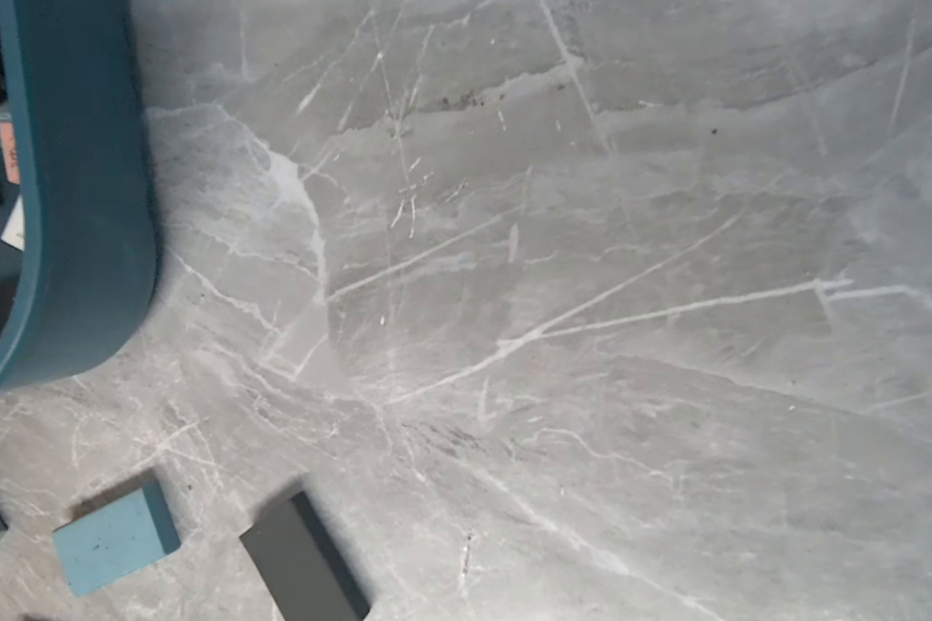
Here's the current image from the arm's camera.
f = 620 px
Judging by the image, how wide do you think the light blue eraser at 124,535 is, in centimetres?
2.4 centimeters
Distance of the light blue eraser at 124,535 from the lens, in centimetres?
22.4 centimeters
